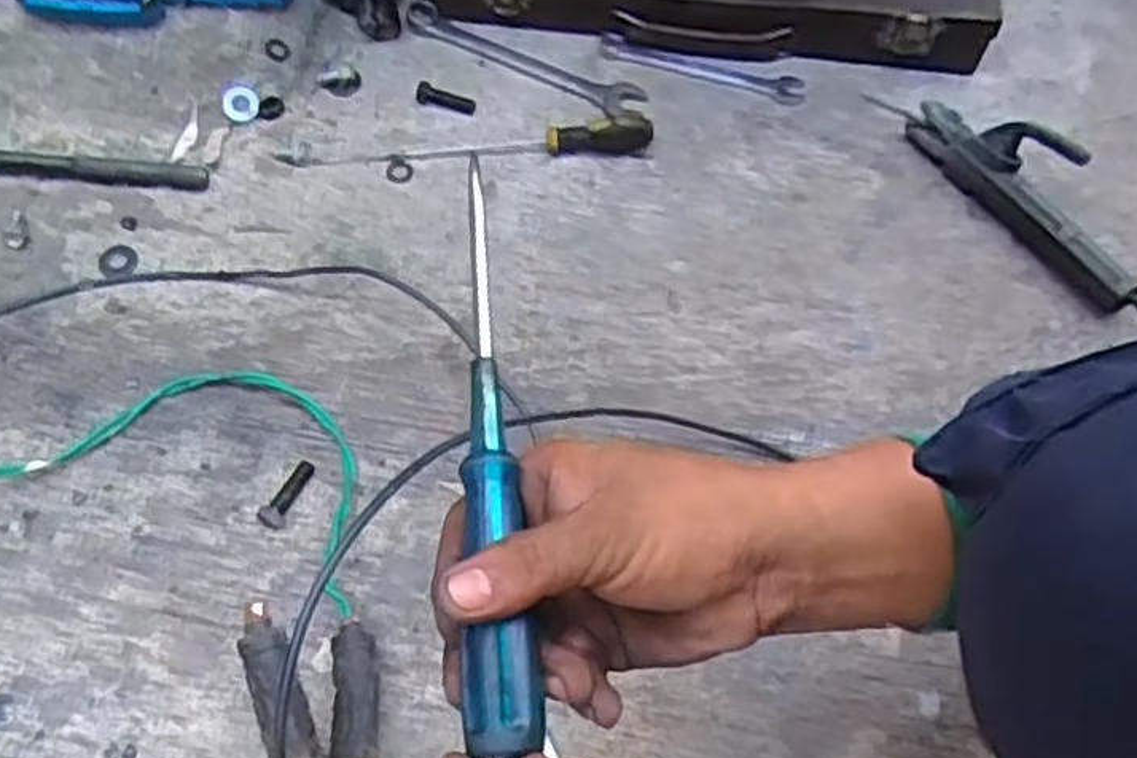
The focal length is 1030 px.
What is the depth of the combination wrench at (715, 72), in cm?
78.2
